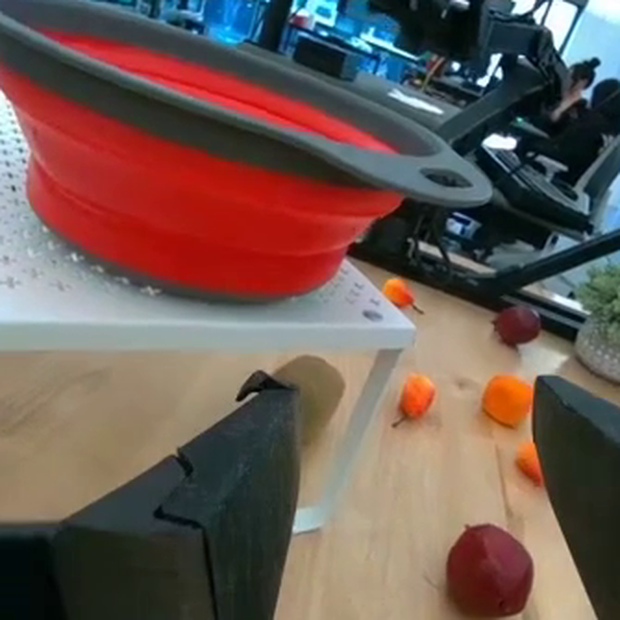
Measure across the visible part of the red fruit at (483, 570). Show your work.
Actual span ≈ 4.5 cm
Opposite edges: (446, 570), (532, 570)
Span in the image = 532 - 446 = 86 px
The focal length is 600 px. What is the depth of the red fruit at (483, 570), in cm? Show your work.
Depth = focal length × actual span / span in the image = 600 × 4.5 / 86 = 31.4 cm
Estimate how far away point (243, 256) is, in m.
0.217
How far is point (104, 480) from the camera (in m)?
0.316
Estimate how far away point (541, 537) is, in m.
0.399
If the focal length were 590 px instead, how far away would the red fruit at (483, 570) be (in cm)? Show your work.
Depth = focal length × actual span / span in the image = 590 × 4.5 / 86 = 30.9 cm
